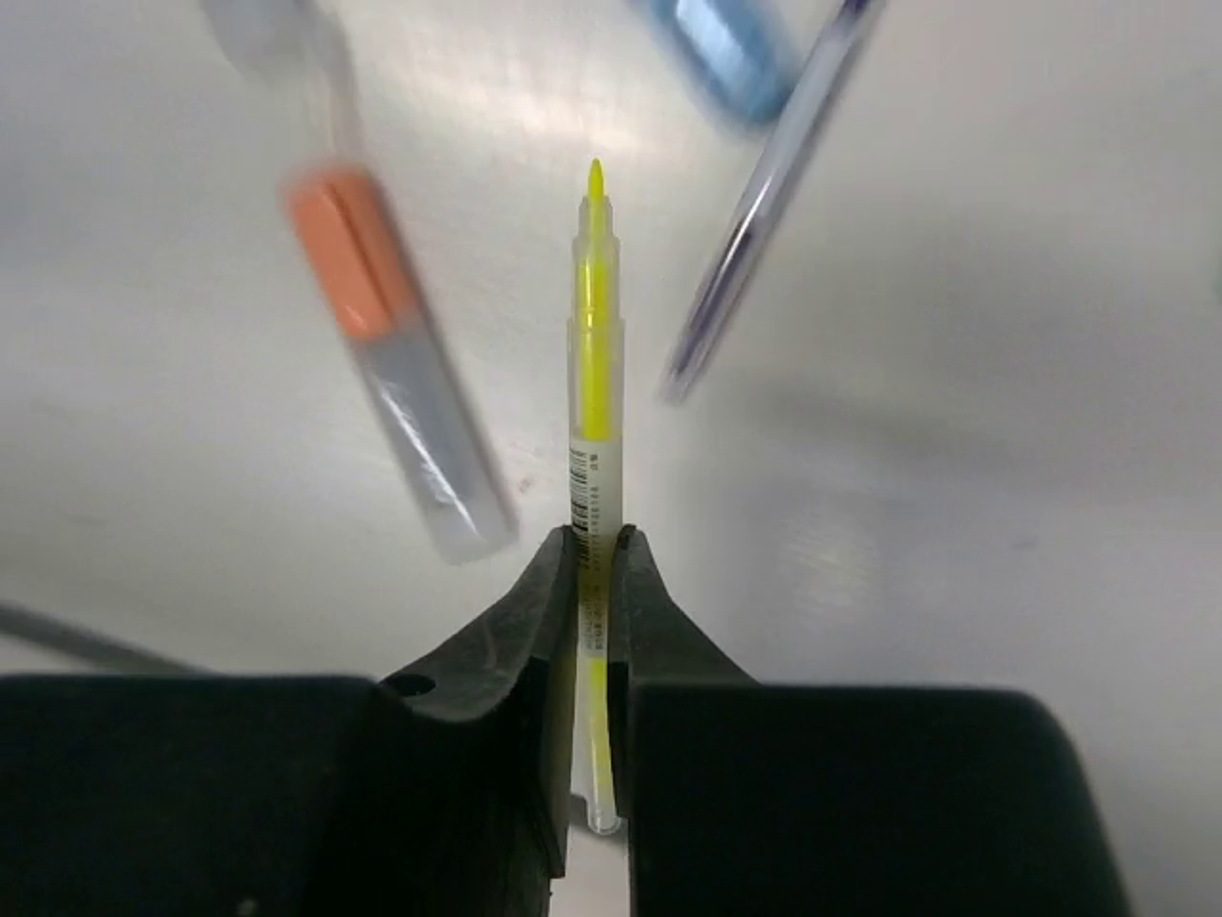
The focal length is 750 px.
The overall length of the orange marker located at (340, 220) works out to twelve centimetres.
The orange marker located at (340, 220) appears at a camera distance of twenty centimetres.
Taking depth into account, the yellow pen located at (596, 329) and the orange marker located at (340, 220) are eleven centimetres apart.
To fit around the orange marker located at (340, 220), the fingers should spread two centimetres.
